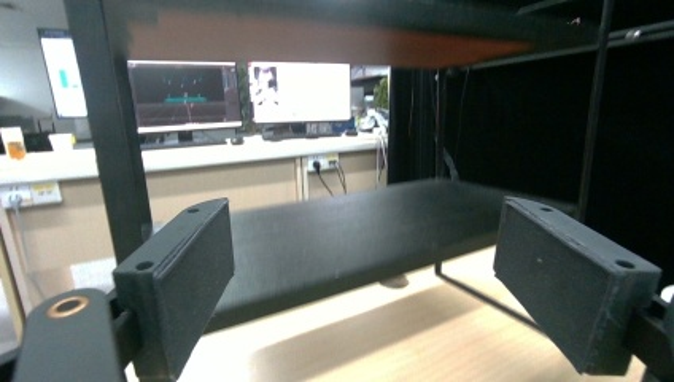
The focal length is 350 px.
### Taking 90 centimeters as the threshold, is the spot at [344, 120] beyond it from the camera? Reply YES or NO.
YES

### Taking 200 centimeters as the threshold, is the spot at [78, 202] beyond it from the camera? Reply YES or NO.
NO

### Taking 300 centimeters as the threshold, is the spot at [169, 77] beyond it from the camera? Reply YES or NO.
NO

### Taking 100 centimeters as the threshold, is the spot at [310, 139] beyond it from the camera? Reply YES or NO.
YES

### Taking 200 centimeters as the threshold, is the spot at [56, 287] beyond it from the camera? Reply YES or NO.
NO

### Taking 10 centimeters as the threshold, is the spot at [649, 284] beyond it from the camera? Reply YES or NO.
NO

